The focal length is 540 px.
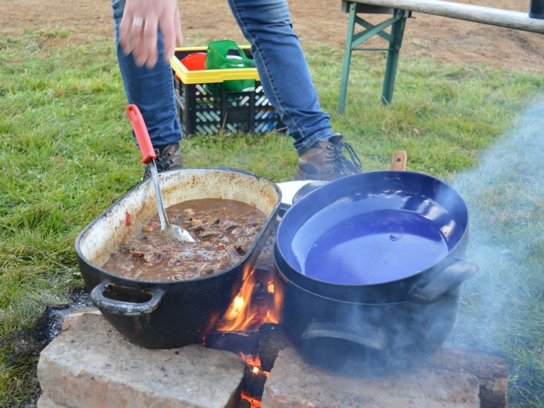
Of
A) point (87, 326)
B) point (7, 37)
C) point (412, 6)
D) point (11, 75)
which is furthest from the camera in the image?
point (7, 37)

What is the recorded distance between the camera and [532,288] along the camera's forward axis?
87.3 inches

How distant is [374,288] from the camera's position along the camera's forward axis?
4.26ft

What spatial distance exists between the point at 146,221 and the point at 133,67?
80cm

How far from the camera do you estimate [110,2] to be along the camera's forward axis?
25.9ft

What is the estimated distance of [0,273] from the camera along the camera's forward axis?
2.30 metres

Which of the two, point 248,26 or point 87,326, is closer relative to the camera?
point 87,326

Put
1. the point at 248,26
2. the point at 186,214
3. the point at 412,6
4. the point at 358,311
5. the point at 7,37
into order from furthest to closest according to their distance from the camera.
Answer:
the point at 7,37 > the point at 412,6 > the point at 248,26 > the point at 186,214 > the point at 358,311

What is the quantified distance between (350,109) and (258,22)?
181cm

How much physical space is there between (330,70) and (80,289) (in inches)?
153

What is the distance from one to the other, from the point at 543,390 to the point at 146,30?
64.3 inches

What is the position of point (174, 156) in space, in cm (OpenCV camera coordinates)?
(-49, -24, 270)

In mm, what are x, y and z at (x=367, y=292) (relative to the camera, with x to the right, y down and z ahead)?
(232, 215, 1310)

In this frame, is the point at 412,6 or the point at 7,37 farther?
the point at 7,37

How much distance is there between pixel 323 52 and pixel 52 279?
15.1ft

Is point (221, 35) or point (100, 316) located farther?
point (221, 35)

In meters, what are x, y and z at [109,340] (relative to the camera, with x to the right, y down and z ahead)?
(-0.50, 0.42, 1.65)

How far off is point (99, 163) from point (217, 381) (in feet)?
6.98

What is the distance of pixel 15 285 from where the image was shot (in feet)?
7.20

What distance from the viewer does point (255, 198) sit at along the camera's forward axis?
2201mm

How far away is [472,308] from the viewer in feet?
6.93

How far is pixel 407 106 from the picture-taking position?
167 inches

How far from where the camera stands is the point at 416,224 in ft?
5.52
